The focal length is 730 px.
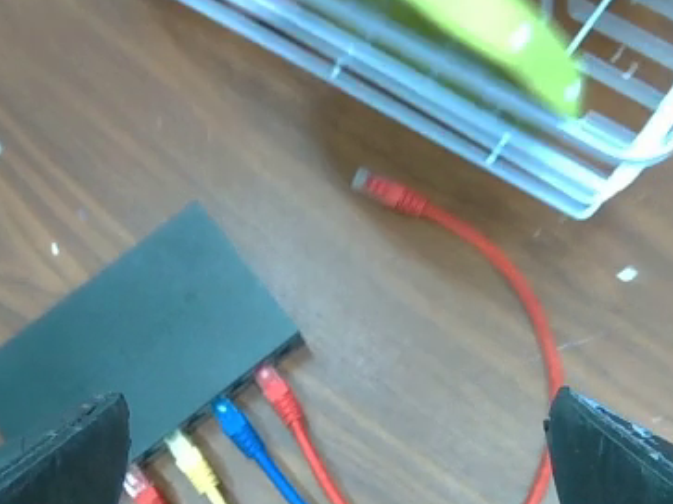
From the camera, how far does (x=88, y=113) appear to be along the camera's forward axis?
0.48 m

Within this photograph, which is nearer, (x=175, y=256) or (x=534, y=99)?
(x=534, y=99)

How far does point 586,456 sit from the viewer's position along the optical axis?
12.3 centimetres

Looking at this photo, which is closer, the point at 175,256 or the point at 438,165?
the point at 175,256

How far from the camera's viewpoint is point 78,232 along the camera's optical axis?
44.5cm

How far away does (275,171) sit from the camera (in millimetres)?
448

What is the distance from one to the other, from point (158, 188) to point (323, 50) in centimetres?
12.9

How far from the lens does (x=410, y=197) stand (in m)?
0.42

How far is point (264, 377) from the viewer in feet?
1.25

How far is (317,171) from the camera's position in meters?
0.45

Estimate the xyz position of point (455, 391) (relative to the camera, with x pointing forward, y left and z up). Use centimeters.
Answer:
(38.5, -6.3, -7.5)

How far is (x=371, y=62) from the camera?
1.242ft

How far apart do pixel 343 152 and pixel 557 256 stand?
14.0 cm

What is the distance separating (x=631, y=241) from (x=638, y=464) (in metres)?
0.33

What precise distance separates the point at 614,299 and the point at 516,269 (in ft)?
0.18

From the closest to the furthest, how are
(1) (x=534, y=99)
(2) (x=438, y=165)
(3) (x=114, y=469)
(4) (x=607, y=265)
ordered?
1. (3) (x=114, y=469)
2. (1) (x=534, y=99)
3. (4) (x=607, y=265)
4. (2) (x=438, y=165)

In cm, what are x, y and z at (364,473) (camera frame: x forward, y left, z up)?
(37.4, -1.5, -11.6)

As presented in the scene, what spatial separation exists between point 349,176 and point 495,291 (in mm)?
111

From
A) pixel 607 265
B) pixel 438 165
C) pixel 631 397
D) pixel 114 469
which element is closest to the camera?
pixel 114 469

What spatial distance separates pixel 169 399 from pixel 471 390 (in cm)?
15.9

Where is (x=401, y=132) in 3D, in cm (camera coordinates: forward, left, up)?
(44.9, -3.9, 7.1)

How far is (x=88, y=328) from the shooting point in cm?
39.3
